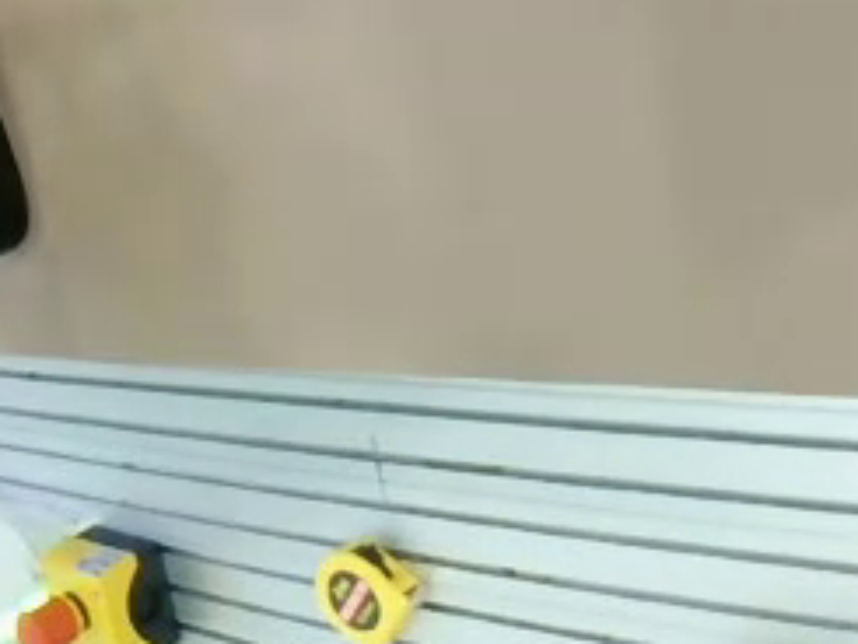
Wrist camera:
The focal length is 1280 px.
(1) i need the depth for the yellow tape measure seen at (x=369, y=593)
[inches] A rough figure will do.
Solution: About 28 in from the camera.
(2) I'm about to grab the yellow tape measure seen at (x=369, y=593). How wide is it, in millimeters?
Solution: Roughly 57 mm.
